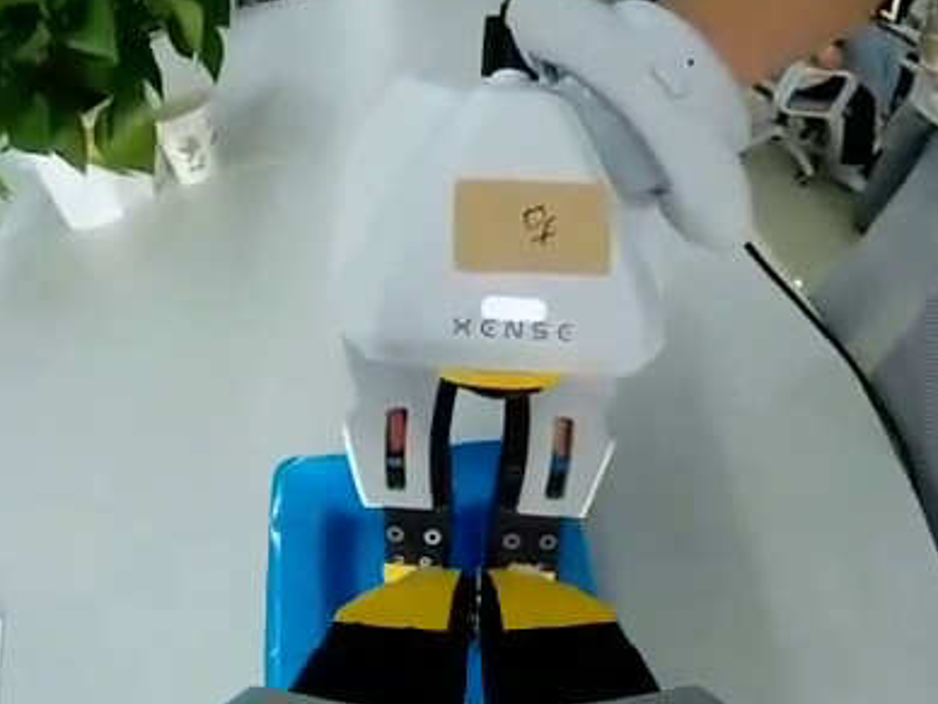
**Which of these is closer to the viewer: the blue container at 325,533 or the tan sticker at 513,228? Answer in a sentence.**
The nearer to the camera, of the blue container at 325,533 and the tan sticker at 513,228, is the tan sticker.

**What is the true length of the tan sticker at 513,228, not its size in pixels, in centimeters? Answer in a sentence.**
The longest side of the tan sticker at 513,228 is approximately 2.4 centimeters.

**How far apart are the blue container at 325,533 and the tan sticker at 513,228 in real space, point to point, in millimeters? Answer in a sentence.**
The Euclidean distance from the blue container at 325,533 to the tan sticker at 513,228 measures 199 millimeters.

